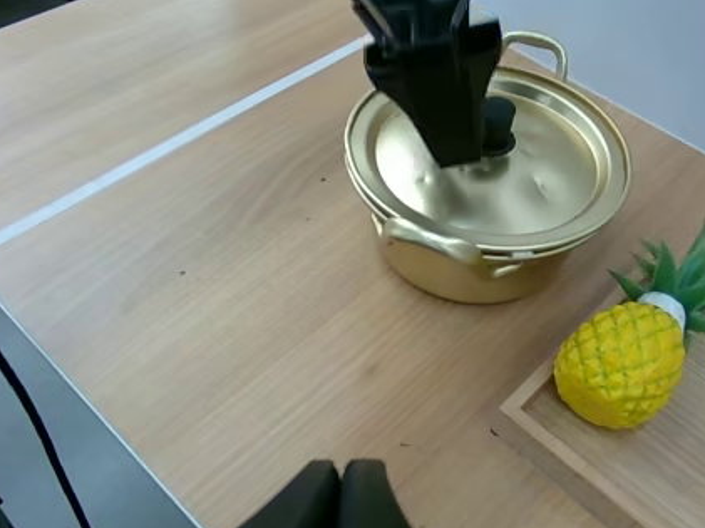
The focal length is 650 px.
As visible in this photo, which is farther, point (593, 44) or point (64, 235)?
point (593, 44)

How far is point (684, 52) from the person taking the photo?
0.465 m

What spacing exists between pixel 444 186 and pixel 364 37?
28.2cm

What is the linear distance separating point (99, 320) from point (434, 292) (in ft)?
0.656

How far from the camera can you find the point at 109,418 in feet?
1.165

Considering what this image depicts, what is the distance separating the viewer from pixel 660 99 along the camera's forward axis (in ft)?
1.639

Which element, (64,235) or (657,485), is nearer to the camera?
(657,485)

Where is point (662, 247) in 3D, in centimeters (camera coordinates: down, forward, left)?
(-0.9, 32.8, -16.3)

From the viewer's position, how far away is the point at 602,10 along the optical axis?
49.8cm

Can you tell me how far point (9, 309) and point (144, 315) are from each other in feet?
0.264

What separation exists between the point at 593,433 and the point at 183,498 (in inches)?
8.47

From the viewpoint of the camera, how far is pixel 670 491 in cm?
30.9

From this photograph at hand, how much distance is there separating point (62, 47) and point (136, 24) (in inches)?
2.55

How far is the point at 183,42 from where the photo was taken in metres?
0.585

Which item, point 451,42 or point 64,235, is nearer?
point 451,42

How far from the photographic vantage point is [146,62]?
565 millimetres

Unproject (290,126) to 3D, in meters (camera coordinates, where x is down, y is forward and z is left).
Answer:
(-0.104, 0.512, 0.046)

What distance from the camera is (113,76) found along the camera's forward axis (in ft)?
1.813

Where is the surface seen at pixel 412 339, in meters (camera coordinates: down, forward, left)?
(0.045, 0.384, -0.036)

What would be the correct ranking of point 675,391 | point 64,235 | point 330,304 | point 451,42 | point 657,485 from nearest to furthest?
point 451,42, point 657,485, point 675,391, point 330,304, point 64,235

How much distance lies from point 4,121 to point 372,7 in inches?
14.32

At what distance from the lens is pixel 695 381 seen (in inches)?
13.83

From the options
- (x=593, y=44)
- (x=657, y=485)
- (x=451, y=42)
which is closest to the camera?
(x=451, y=42)
